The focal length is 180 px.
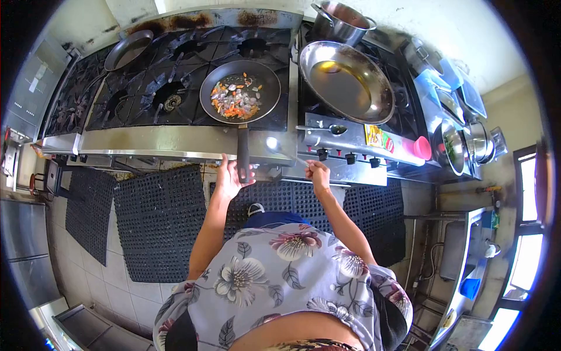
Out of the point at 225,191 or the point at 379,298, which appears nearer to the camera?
the point at 379,298

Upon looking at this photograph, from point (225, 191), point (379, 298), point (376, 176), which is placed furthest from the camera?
point (376, 176)

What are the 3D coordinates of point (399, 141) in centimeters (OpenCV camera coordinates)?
(53.7, -17.2, 62.3)

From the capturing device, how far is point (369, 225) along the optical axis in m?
1.444

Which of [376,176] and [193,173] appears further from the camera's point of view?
[193,173]

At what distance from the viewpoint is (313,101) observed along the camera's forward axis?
0.585m

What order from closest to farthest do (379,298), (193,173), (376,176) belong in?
(379,298) → (376,176) → (193,173)

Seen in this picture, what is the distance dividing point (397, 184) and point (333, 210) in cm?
160.7

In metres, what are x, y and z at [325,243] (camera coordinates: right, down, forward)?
(0.072, 0.088, 0.238)

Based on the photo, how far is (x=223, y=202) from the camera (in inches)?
16.49

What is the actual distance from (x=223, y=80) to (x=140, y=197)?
1.247 metres

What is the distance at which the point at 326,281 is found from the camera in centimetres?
18.4

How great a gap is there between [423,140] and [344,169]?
0.450 meters

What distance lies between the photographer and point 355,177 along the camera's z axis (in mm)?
919

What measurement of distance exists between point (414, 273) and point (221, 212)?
214.4cm

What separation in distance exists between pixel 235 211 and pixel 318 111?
96.4 cm

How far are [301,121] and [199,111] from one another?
350 millimetres

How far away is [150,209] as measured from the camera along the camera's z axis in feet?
3.971

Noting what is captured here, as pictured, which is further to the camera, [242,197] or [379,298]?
[242,197]

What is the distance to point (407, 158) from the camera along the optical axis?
660mm

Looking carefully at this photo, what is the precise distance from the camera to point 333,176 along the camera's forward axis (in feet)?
2.961

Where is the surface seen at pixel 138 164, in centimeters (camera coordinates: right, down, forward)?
(-118.3, -14.9, 124.6)

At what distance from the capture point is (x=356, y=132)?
58.5 centimetres
